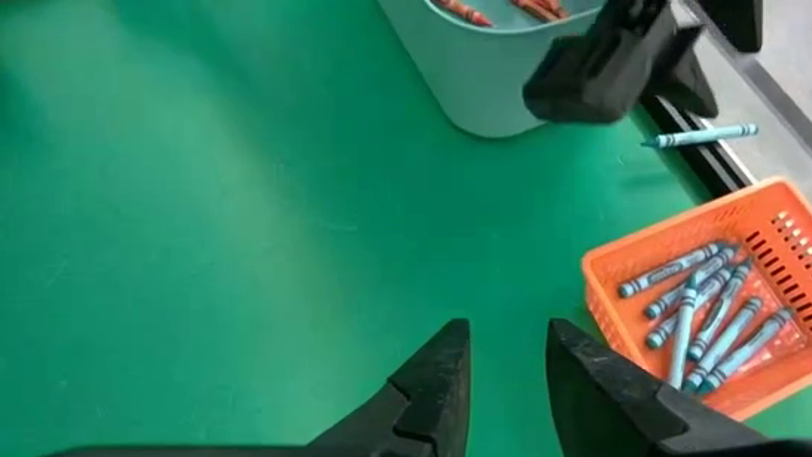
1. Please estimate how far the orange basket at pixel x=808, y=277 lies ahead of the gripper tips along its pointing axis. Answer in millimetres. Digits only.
189
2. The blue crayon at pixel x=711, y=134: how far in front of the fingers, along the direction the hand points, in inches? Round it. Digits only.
11
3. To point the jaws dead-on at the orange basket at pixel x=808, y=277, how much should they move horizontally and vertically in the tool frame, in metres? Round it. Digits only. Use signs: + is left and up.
[-0.20, -0.06]
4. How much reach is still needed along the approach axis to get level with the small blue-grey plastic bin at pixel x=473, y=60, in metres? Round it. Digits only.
0.22
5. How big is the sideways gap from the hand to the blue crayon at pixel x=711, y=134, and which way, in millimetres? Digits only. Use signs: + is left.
-169
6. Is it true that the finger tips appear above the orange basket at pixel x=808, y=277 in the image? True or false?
False
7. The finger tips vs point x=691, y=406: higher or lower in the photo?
Higher
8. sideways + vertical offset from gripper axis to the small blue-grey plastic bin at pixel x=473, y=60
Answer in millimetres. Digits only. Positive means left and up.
[9, 69]
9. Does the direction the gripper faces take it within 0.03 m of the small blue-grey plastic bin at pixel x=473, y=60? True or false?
False
